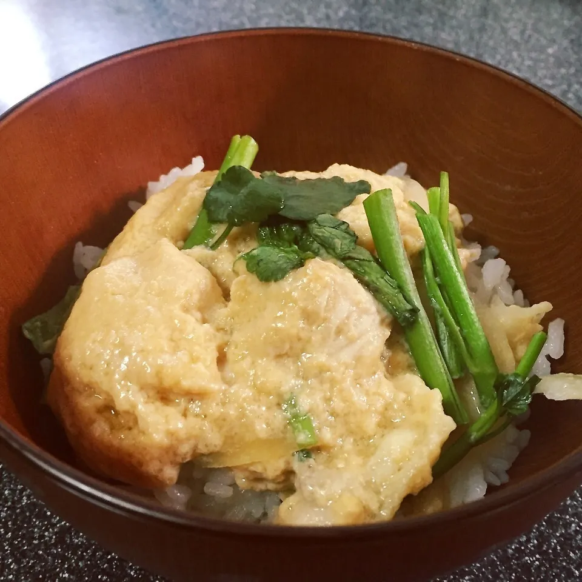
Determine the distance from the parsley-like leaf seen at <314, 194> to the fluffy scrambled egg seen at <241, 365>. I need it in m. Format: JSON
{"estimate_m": 0.045}
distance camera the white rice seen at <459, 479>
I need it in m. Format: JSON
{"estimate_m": 0.194}
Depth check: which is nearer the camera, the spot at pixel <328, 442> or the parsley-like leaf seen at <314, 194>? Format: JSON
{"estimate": "spot at pixel <328, 442>"}
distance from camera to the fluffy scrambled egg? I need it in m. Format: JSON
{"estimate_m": 0.188}
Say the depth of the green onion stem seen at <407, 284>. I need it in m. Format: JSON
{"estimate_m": 0.198}
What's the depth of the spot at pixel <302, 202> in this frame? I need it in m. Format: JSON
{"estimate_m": 0.207}
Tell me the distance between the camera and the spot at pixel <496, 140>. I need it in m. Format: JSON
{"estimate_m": 0.234}
